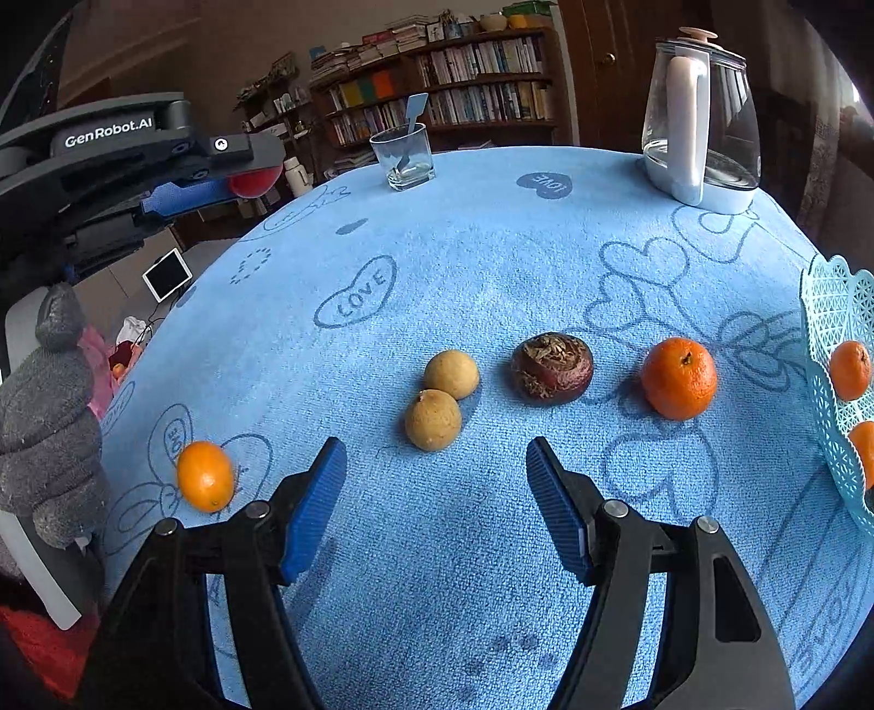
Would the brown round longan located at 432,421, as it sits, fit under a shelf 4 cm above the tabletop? Yes
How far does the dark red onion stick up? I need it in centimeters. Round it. 2 cm
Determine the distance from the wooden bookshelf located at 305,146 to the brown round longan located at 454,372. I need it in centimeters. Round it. 242 cm
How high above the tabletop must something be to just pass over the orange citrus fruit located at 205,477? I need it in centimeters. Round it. 3 cm
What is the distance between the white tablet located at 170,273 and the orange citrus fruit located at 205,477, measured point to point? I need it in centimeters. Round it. 151 cm
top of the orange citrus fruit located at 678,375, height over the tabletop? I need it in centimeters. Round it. 3 cm
